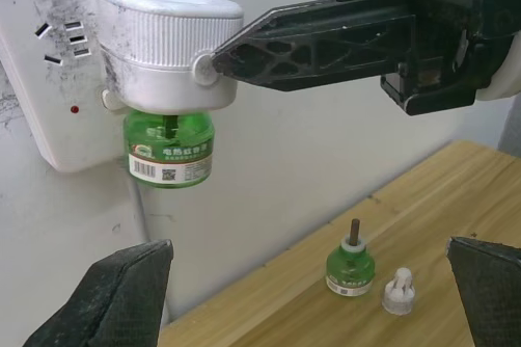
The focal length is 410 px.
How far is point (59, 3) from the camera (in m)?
0.177
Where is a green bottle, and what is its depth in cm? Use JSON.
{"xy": [168, 147], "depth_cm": 18.2}
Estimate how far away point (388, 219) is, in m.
0.466
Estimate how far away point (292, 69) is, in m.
0.142
